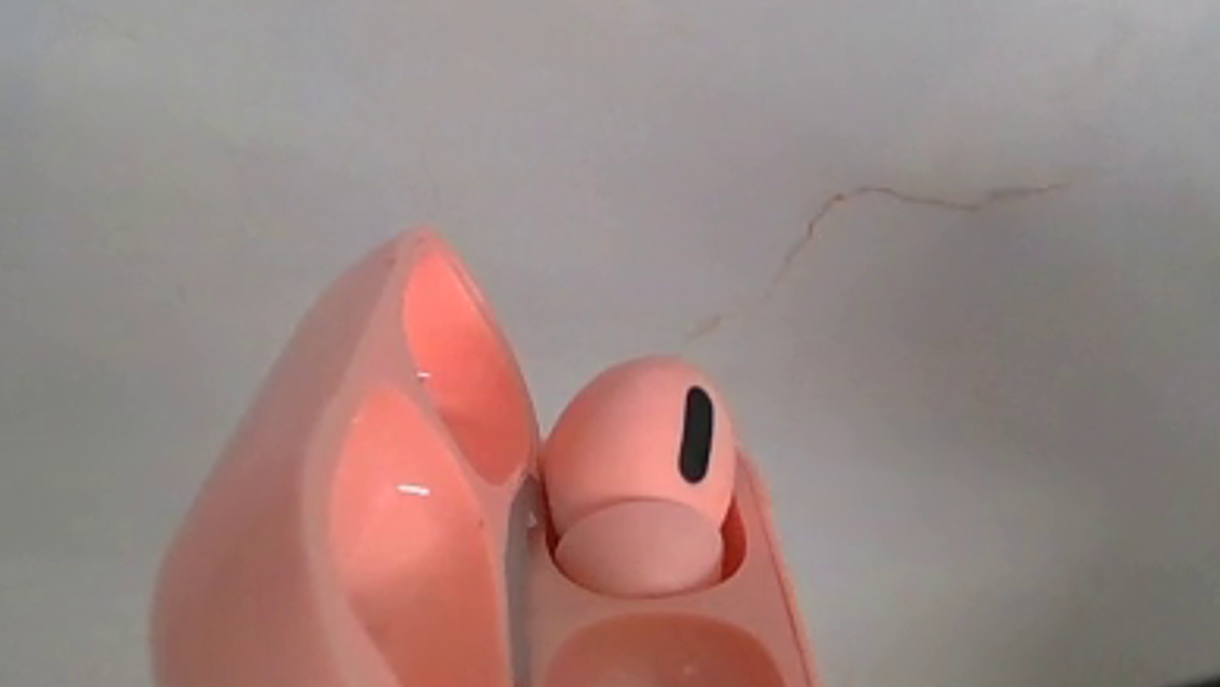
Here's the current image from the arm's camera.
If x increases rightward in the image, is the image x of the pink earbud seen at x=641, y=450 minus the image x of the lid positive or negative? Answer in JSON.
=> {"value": "positive"}
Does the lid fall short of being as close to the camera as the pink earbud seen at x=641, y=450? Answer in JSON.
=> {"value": "no"}
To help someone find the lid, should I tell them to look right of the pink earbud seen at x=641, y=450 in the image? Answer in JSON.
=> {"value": "no"}
